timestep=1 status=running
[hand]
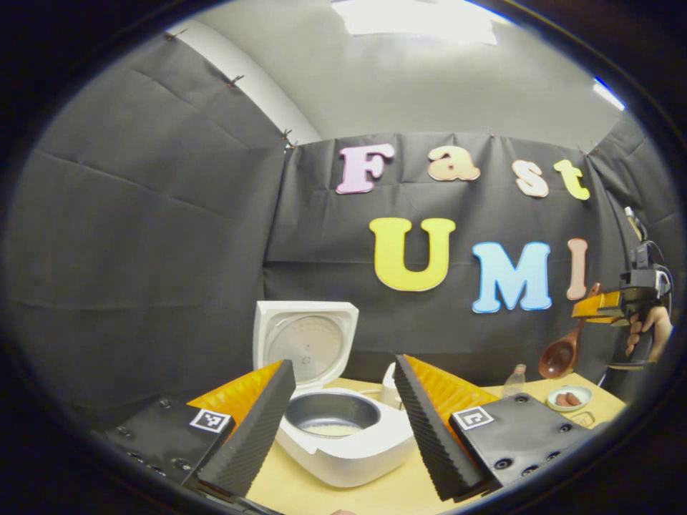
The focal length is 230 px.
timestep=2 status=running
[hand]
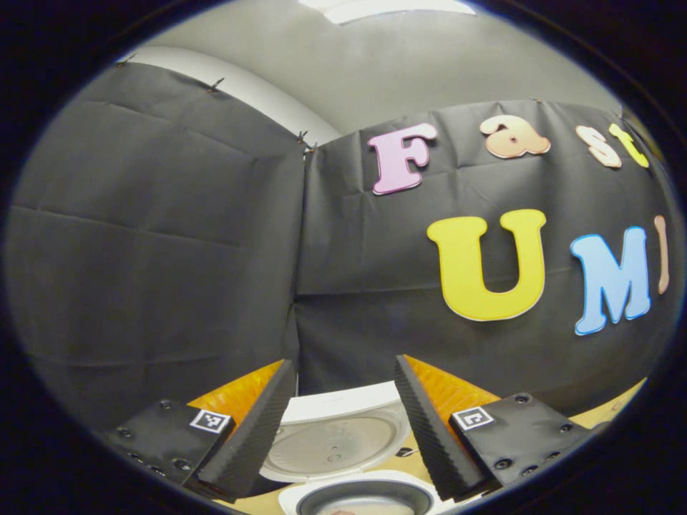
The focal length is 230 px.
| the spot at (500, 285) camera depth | 50 centimeters |
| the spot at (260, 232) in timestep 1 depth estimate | 108 centimeters |
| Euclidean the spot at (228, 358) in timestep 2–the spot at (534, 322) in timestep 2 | 90 centimeters |
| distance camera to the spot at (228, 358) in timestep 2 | 58 centimeters |
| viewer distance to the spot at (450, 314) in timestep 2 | 56 centimeters |
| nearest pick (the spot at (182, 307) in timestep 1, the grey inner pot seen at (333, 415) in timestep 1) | the grey inner pot seen at (333, 415) in timestep 1 |
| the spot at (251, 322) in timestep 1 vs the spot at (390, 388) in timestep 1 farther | the spot at (251, 322) in timestep 1 |
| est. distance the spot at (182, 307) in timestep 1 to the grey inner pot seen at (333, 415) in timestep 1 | 64 centimeters |
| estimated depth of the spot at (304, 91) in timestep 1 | 201 centimeters |
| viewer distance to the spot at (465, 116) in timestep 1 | 188 centimeters |
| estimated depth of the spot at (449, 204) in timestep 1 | 90 centimeters |
